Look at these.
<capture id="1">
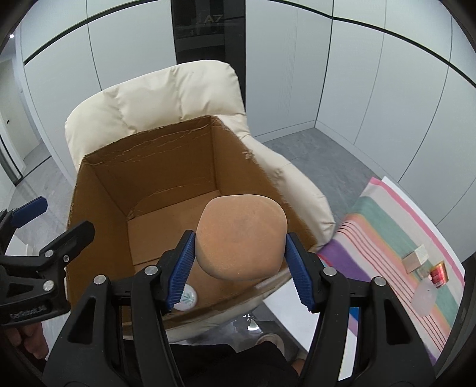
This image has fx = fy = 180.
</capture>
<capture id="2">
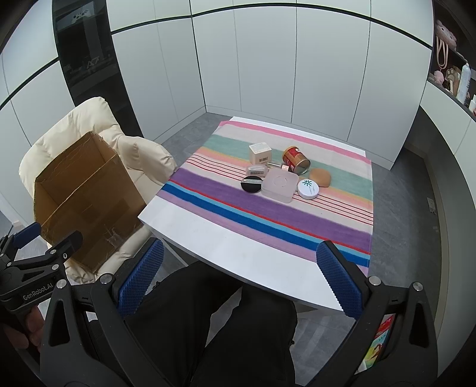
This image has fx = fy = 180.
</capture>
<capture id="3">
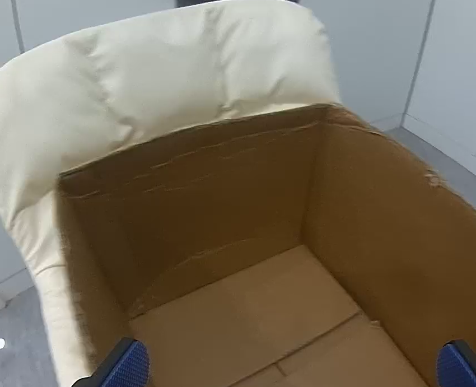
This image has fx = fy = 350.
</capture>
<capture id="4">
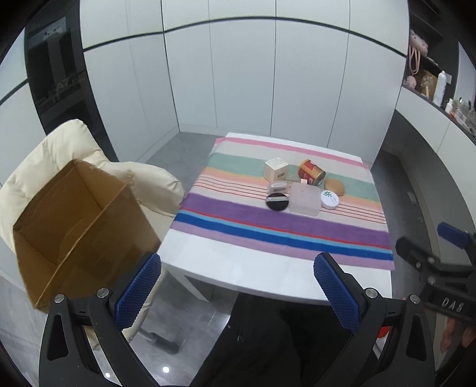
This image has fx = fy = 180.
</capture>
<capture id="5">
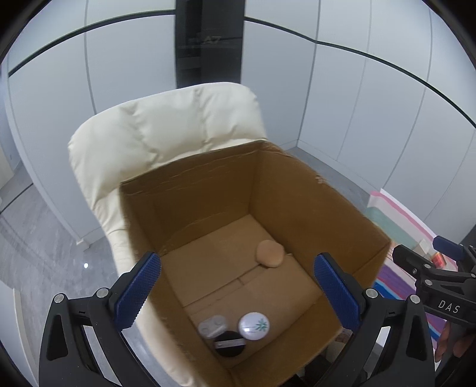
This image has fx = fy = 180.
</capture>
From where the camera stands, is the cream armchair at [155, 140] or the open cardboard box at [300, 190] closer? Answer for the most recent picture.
open cardboard box

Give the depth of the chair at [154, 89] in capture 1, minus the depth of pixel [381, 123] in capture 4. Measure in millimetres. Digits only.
-526

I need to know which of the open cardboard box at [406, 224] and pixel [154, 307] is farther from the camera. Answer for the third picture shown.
pixel [154, 307]

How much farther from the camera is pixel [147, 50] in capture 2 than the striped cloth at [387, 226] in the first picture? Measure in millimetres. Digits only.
572

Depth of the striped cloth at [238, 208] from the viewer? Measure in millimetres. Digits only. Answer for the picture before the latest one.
440

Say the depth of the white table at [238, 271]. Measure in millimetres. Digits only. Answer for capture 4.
339

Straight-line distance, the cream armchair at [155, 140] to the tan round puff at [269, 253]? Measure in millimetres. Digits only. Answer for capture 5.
365

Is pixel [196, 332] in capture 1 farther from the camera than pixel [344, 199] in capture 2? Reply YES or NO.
NO.

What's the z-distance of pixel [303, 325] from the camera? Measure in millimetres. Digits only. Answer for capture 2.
583

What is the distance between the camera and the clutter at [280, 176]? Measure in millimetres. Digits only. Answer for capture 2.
456

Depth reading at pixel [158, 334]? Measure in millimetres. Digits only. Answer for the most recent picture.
180

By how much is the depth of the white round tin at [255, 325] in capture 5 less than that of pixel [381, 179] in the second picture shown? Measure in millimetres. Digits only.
767

